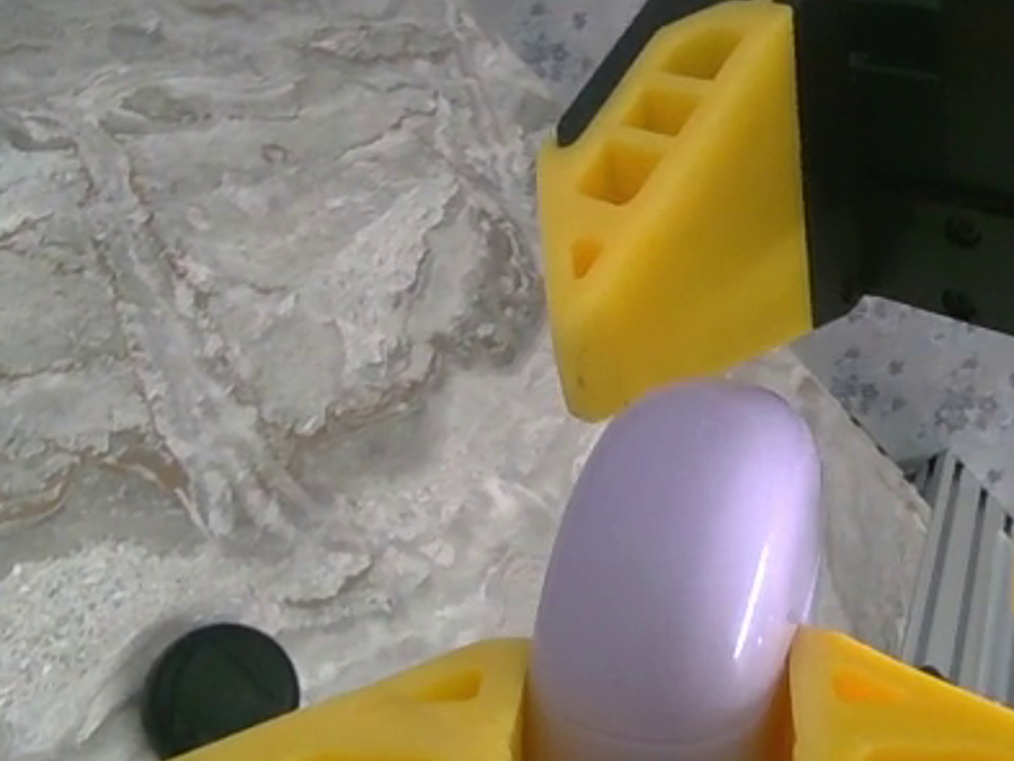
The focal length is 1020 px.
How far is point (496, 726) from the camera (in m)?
0.072
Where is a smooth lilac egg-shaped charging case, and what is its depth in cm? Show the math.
Pixel: (685, 561)
Endpoints: (534, 629), (786, 668)
Size in pixels = √((786 − 534)² + (668 − 629)²) = 255 px
Actual size ≈ 2.0 cm
Depth = focal length × actual size ÷ size in pixels = 1020 × 2.0 ÷ 255 = 8.0 cm
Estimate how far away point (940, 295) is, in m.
0.181
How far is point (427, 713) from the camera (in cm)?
7.3
